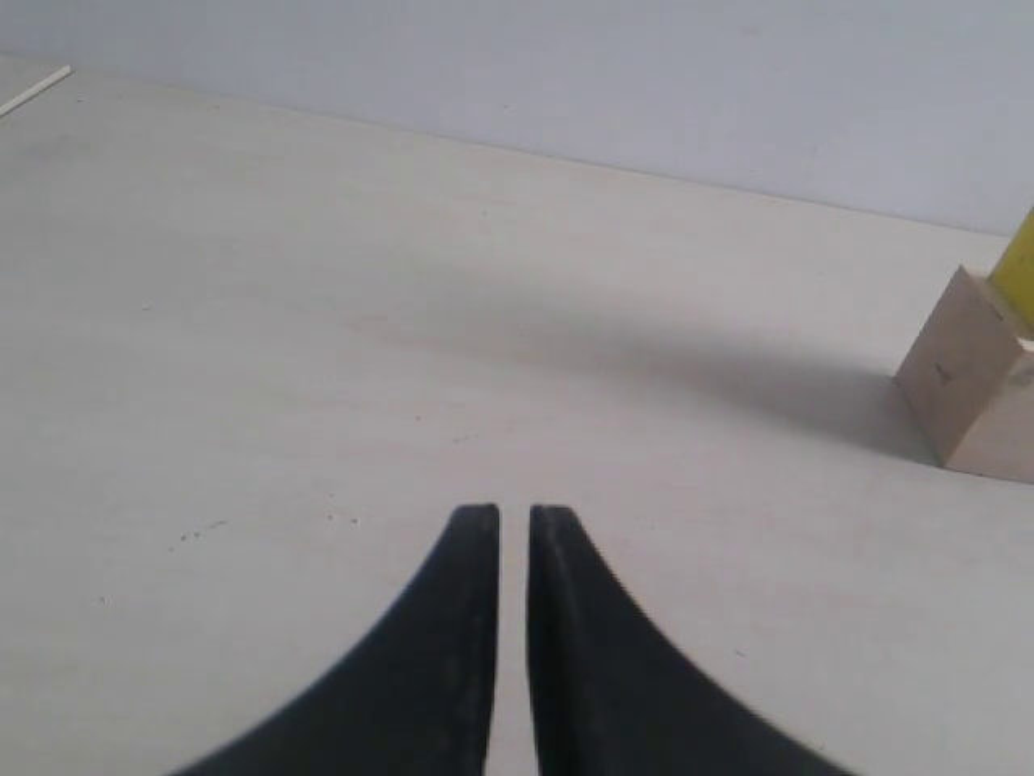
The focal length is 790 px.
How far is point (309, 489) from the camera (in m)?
0.337
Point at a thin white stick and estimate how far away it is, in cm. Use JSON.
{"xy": [62, 73], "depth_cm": 63.0}
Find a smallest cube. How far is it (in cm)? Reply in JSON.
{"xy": [966, 371], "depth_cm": 41.0}
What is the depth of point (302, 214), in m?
0.518
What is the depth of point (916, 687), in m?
0.309
